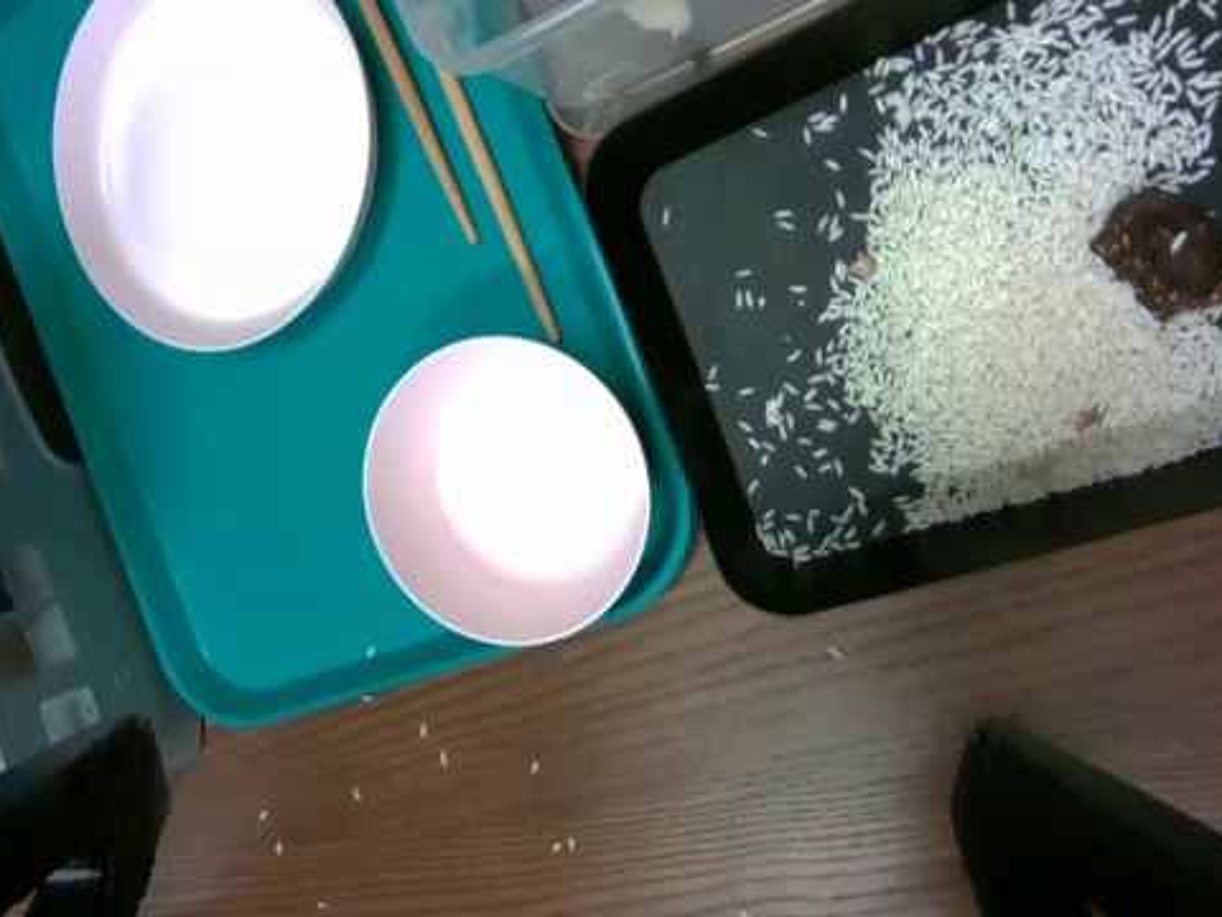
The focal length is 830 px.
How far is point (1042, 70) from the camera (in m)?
0.274
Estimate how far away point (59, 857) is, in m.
0.076
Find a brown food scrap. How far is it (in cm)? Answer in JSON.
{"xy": [1182, 276], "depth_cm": 26.6}
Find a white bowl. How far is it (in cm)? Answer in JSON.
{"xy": [507, 497], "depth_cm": 36.3}
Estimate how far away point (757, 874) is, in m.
0.351
